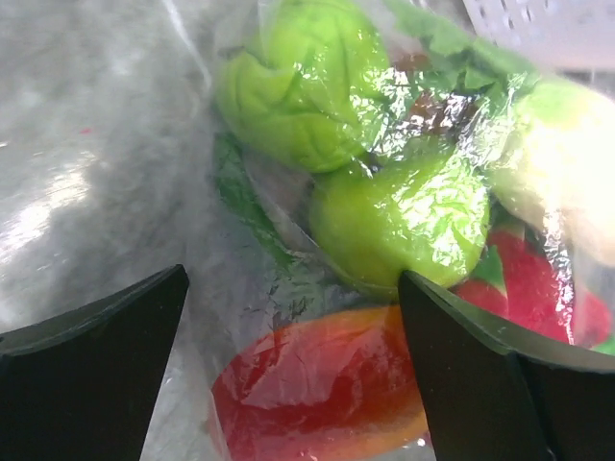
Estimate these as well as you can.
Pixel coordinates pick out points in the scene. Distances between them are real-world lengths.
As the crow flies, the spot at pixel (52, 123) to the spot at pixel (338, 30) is 12 cm.
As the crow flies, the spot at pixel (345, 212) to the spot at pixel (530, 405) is 9 cm.
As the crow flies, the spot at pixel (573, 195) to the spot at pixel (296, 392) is 14 cm.
